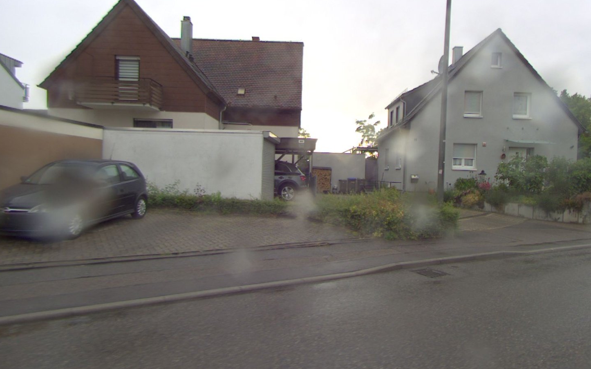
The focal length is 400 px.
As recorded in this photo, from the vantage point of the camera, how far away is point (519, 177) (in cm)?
1626

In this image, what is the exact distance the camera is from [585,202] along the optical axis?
1490 cm

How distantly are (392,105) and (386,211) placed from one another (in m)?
17.4

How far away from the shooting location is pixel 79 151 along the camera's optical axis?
1202cm

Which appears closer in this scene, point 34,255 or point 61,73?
point 34,255

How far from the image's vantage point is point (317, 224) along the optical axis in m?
10.0

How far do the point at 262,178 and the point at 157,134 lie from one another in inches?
140

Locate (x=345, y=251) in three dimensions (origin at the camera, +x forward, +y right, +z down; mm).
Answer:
(7638, 964, 1219)

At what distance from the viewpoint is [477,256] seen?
26.4ft

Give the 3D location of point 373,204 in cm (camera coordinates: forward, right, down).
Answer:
(979, 191, 46)

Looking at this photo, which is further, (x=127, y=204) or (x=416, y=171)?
(x=416, y=171)

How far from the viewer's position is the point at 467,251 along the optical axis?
26.5ft

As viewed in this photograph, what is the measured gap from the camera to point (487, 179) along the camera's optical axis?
20.6 m

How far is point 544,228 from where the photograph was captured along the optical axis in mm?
12703

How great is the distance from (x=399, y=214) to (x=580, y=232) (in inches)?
274

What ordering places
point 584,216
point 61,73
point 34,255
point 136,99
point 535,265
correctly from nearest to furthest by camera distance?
point 34,255 → point 535,265 → point 584,216 → point 136,99 → point 61,73

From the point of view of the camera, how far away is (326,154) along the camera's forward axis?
27.3 metres

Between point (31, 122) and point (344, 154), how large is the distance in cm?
1981

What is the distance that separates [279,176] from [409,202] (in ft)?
25.1

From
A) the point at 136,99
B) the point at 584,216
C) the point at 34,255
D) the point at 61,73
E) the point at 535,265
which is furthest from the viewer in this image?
the point at 61,73

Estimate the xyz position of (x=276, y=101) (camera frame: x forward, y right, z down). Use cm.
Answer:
(2312, -106, -457)

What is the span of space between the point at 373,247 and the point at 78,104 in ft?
53.8
